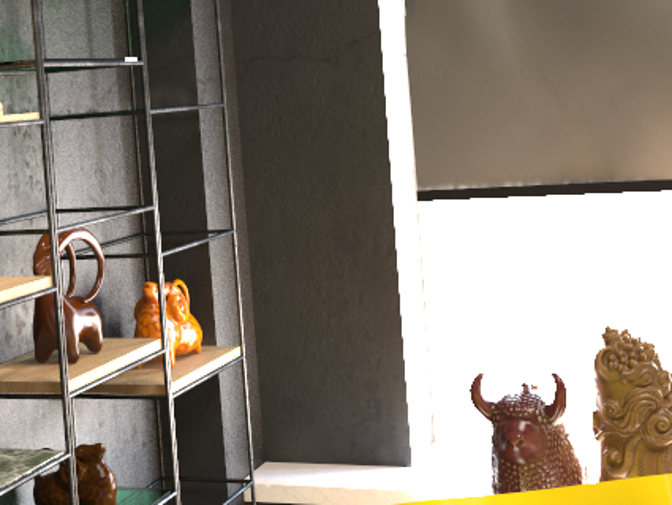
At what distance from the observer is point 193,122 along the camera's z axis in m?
3.75

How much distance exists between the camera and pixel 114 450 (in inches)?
142

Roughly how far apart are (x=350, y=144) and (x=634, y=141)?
2.49ft

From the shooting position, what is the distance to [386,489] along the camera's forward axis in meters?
3.84

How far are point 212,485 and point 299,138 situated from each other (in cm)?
99

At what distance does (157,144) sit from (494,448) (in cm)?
122

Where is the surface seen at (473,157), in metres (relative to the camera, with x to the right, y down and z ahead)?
(0.37, -0.26, 3.84)

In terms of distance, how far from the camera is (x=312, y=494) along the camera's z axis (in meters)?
3.90

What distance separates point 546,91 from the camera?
3.77 m

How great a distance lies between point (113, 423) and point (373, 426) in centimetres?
80

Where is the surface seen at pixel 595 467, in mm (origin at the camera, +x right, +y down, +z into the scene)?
(686, 571, 3920)

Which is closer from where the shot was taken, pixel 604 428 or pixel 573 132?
pixel 604 428

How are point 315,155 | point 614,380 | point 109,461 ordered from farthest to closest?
point 315,155 > point 109,461 > point 614,380

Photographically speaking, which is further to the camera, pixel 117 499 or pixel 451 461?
pixel 451 461

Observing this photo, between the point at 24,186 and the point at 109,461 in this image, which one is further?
the point at 109,461

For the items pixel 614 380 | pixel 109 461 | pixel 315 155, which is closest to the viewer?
pixel 614 380

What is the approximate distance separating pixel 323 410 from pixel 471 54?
1094 mm

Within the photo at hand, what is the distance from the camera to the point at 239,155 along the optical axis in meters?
4.02

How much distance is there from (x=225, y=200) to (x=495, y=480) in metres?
1.12

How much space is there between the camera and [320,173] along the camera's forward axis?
13.0 ft

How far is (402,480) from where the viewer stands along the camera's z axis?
3.88 meters

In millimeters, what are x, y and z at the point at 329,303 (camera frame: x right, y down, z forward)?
(-21, 142, 4017)

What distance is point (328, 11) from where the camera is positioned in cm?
390
